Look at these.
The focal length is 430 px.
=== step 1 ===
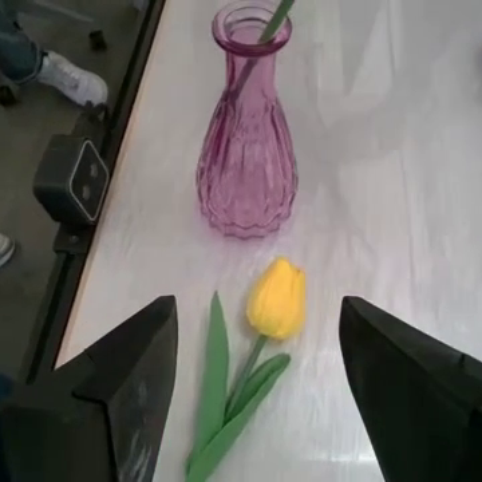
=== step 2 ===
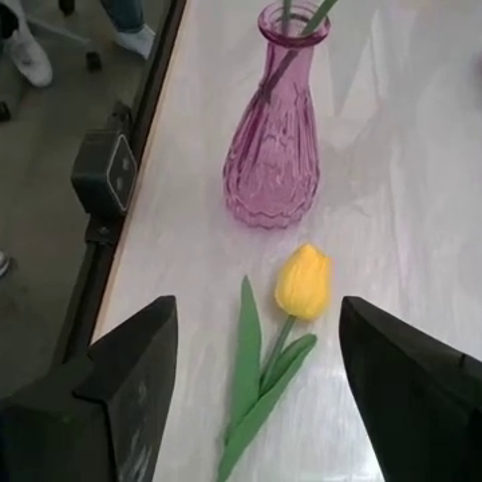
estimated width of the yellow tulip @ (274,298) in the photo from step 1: 3 centimeters
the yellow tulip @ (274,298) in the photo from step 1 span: 5 centimeters
